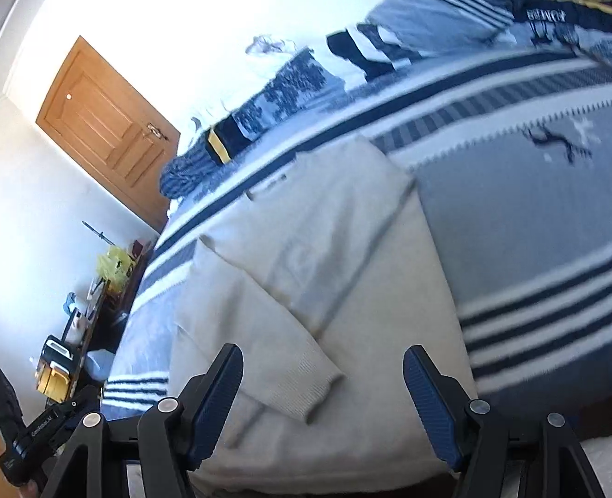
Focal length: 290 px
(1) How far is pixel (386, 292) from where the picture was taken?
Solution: roughly 28.5 cm
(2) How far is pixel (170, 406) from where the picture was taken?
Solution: roughly 6.8 cm
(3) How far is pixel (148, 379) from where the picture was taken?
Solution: roughly 49.2 cm
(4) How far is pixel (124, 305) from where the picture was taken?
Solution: roughly 152.6 cm
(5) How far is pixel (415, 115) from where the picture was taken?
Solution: roughly 49.4 cm
